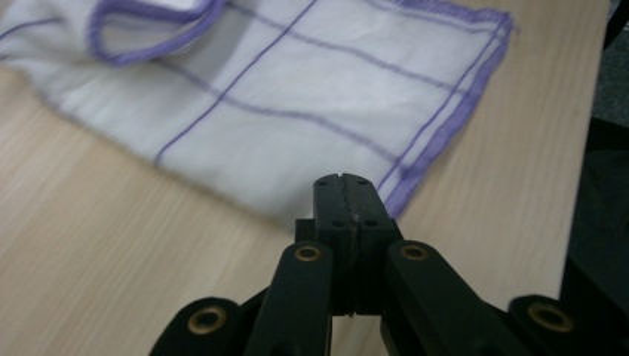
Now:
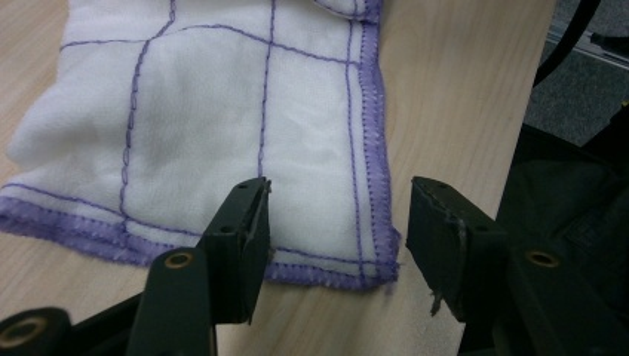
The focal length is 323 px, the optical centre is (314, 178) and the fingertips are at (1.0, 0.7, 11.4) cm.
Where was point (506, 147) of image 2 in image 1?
[574, 144]
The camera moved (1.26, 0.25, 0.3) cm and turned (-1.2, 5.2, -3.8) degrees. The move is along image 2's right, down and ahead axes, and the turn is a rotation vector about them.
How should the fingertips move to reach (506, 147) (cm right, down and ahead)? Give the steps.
Match in image 1: (574, 144)
Lens distortion: small
Without the rotation = (574, 144) rotated by (1.2, -5.2, 3.8) degrees = (531, 155)
Shift in x = 531 - 506 = 25 px
Pixels from centre = 531 - 314 = 217 px
Depth = (focal length * move right - pixels from centre * move ahead) / shift = (323 * 1.26 - 217 * 0.3) / 25 = (406.98 - 65.1) / 25 = 341.88 / 25 = 13.7 cm
Right of the camera = (x - centre x) * depth / focal length = (506 - 314) * 13.7 / 323 = 8.1 cm
Down from the camera = (y - centre y) * depth / focal length = (147 - 178) * 13.7 / 323 = -1.3 cm
Offset = (right, down, depth) - fingertips = (8.1, -1.3, 13.7) - (1.0, 0.7, 11.4) = (7.1, -2.0, 2.3) cm
Between the fingers? no
